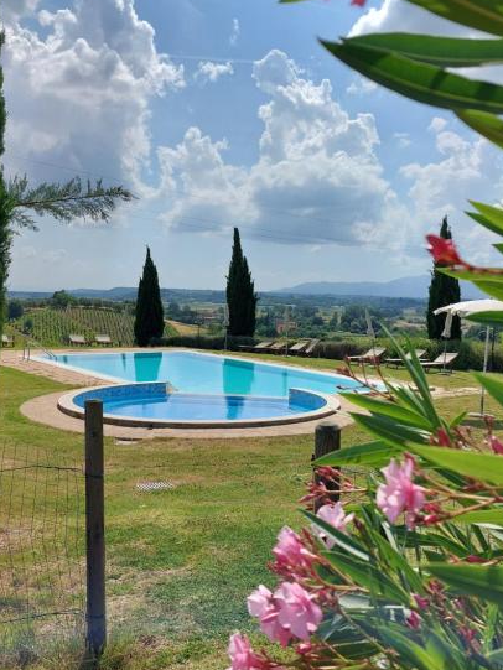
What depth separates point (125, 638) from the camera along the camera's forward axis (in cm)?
368

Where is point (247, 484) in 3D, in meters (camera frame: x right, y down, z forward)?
(-0.04, 1.57, 7.13)

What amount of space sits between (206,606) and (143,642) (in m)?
0.51

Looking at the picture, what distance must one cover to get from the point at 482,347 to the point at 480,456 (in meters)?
20.2

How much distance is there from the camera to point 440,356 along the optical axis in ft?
62.7

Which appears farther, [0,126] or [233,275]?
[233,275]

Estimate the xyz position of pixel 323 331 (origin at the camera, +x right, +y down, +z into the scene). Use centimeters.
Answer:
(280, -15, 2598)

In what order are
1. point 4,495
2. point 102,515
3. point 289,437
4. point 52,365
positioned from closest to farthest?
point 102,515
point 4,495
point 289,437
point 52,365

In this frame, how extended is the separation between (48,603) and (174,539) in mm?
1323

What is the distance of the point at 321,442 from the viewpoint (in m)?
2.63

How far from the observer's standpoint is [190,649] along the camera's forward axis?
3.61 m

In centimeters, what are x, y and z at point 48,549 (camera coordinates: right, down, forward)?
(-148, 156, 502)

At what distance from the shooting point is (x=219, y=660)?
3.49m

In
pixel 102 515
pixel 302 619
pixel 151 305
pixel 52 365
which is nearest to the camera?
pixel 302 619

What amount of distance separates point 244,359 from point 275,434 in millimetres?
9417

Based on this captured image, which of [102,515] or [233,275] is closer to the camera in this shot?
[102,515]

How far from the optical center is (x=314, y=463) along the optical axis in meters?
1.25

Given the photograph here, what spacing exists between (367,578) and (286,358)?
19.3m

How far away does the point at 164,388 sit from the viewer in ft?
50.8

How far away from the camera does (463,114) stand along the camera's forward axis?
0.53 metres

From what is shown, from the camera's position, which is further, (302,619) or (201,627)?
(201,627)

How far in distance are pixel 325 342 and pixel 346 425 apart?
11.6m

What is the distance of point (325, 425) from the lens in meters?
2.62
